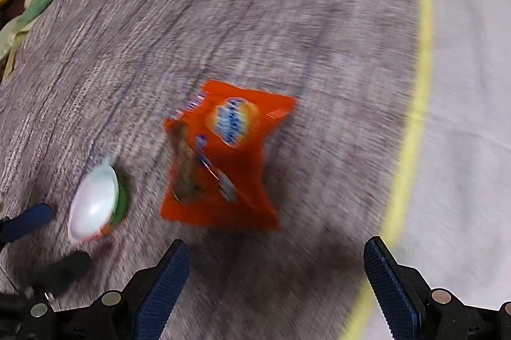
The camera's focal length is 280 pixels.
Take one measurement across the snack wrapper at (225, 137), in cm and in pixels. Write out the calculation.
Actual size ≈ 8.9 cm
Edge pixels: (214, 228), (233, 85)
Size in pixels = √((233 - 214)² + (228 - 85)²) = 144 px
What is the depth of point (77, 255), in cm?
13.2
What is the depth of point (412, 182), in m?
0.17
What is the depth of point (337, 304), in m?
0.15
